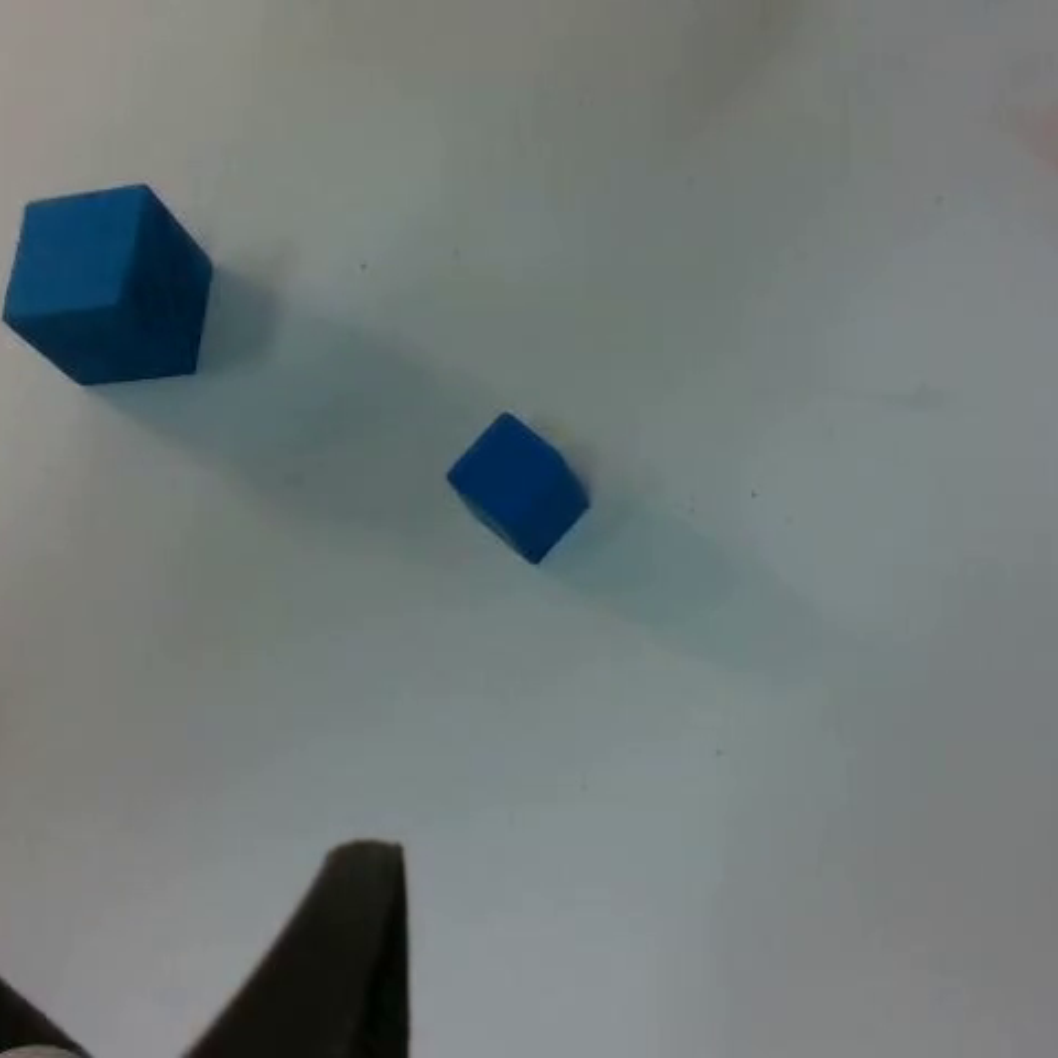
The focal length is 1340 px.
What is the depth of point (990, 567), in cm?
38.1
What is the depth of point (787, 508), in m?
0.41
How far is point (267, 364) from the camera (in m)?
0.49
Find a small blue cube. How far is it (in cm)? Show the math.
Position in the image: (519, 490)
Edges: (472, 443), (567, 531)
Apparent size = √((567 - 472)² + (531 - 443)²) = 129 px
Actual size ≈ 4.1 cm
Depth = focal length · actual size / apparent size = 1340 · 4.1 / 129 = 42.6 cm
